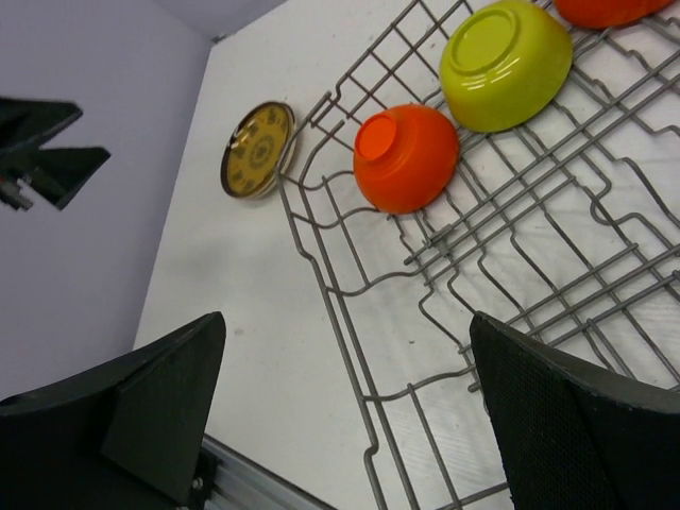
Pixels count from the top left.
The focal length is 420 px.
<question>Which is closest to the camera between the surface at column 478, row 353 and the surface at column 305, row 236?</question>
<answer>surface at column 478, row 353</answer>
<question>Out of the surface at column 102, row 50 and the surface at column 657, row 40, which one is the farther away?</question>
<answer>surface at column 102, row 50</answer>
<question>Estimate the distance between the camera and the surface at column 389, row 369. (Unit: inches) Number only.</question>
<answer>15.5</answer>
<question>The surface at column 23, row 79 nearer to the lens than the surface at column 499, row 404? (Y/N)</question>
<answer>N.</answer>
